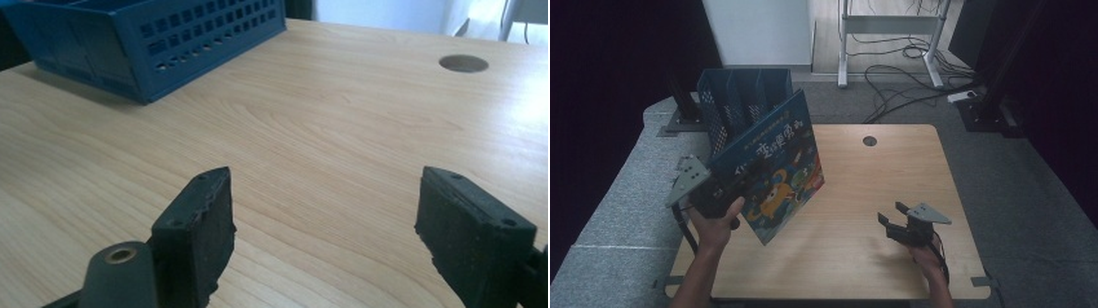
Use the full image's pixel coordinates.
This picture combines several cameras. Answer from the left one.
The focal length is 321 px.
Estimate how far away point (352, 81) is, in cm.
33.7
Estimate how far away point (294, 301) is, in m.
0.156
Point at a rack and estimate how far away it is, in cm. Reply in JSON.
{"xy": [156, 38], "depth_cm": 32.1}
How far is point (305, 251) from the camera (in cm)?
17.8
